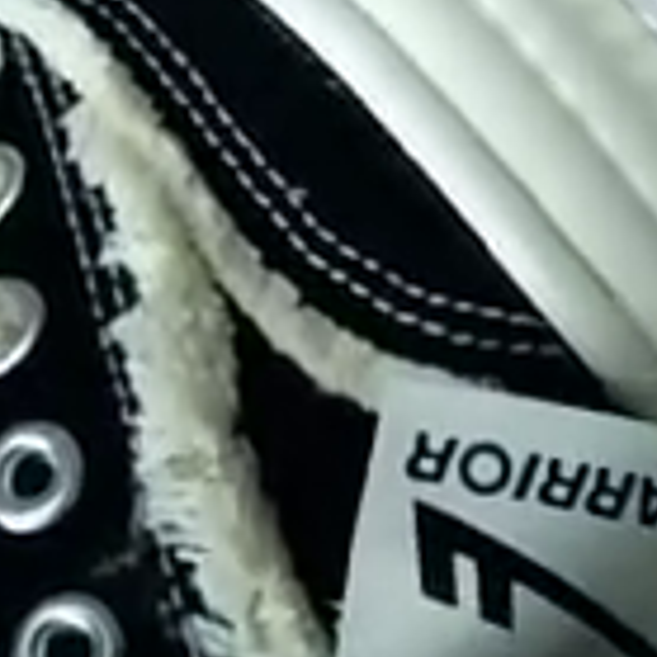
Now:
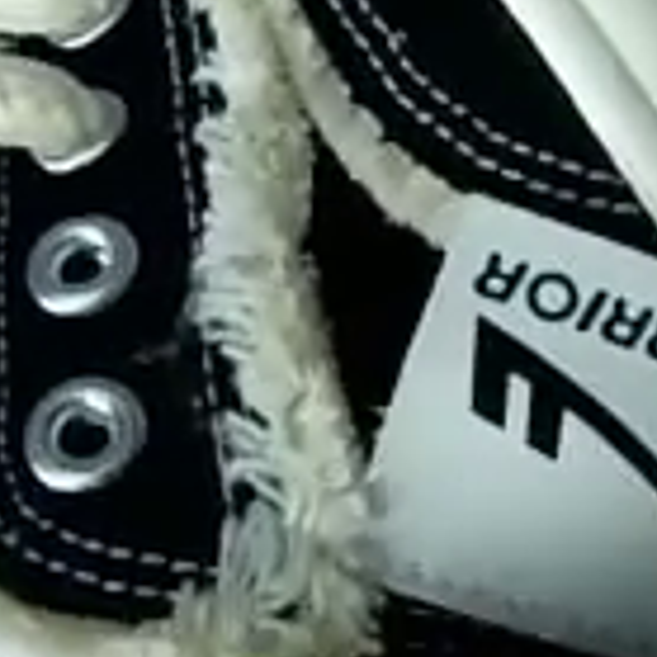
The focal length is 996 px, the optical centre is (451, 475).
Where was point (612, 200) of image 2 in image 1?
[535, 344]
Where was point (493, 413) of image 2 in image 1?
[445, 594]
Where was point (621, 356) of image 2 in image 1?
[562, 518]
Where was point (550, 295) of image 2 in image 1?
[483, 467]
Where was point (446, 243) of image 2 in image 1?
[378, 407]
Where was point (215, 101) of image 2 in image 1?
[126, 284]
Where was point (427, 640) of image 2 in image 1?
out of view
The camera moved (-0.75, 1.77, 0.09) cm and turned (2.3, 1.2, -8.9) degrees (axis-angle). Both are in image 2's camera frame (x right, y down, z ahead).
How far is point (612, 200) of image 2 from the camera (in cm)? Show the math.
In image 1: (535, 344)
Lens distortion: too large to triangulate
Estimated depth ≈ 8.9 cm
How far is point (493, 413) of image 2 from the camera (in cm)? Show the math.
In image 1: (445, 594)
Lens distortion: small
Without the rotation = (445, 594) rotated by (-2.3, -1.2, 8.9) degrees = (403, 631)
Shift in y = 631 − 413 = 218 px
Pixels from centre = 631 − 475 = 156 px
Depth = (focal length × move down − pixels from centre × move ahead) / shift = (996 × 1.77 − 156 × 0.09) / 218 = (1762.92 − 14.04) / 218 = 1748.88 / 218 = 8.0 cm
